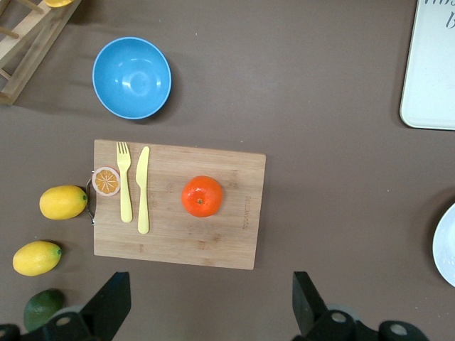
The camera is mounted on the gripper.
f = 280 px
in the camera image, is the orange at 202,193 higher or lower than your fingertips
higher
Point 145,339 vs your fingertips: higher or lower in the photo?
lower
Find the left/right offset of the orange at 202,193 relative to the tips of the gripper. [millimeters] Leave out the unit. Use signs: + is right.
-37
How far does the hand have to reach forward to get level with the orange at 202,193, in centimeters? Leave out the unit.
31.4
